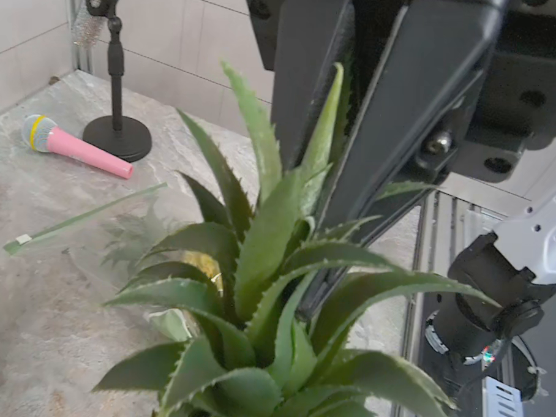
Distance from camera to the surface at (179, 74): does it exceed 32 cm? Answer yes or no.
yes
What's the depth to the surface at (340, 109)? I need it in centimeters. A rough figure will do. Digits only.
13
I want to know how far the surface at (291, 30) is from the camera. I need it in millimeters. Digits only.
130
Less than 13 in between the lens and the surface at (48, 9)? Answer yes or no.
no
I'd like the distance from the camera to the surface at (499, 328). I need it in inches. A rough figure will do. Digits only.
18
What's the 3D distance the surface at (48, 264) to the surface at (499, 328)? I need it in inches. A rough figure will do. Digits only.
20
